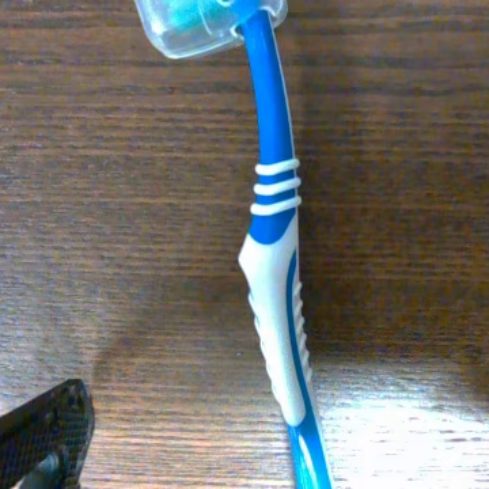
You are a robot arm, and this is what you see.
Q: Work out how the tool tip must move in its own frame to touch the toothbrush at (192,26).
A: 0.7 in to the left; 2.9 in up; 0.4 in forward
